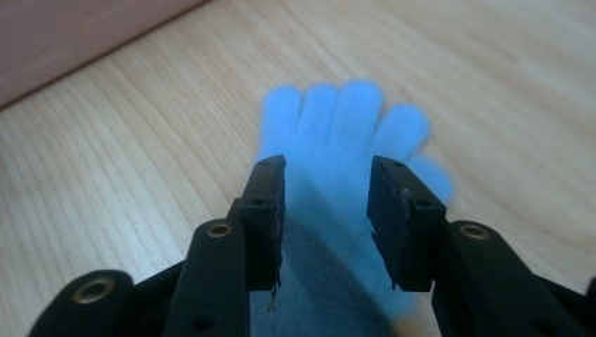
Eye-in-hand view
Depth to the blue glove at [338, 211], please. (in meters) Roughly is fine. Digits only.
0.12
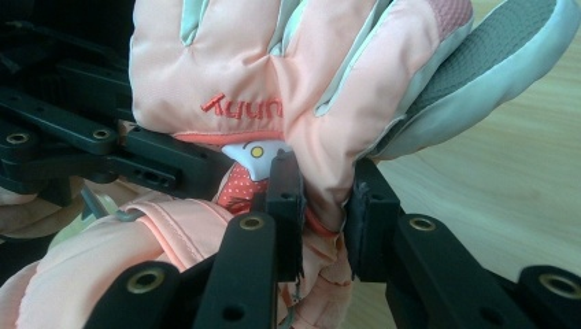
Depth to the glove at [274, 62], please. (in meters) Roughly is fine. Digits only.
0.08
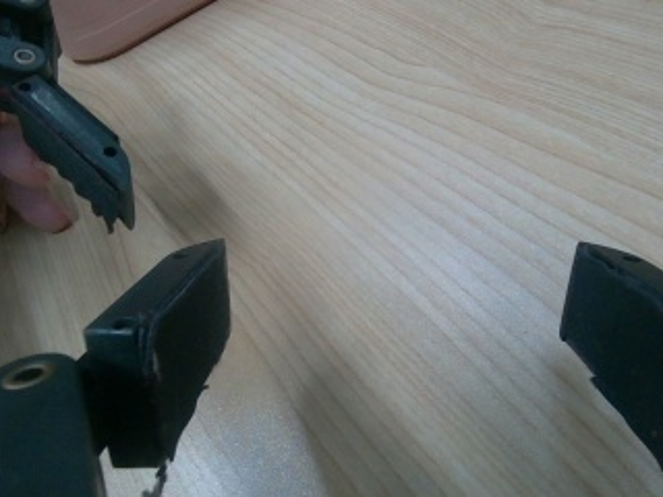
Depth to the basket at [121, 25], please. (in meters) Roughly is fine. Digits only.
0.25
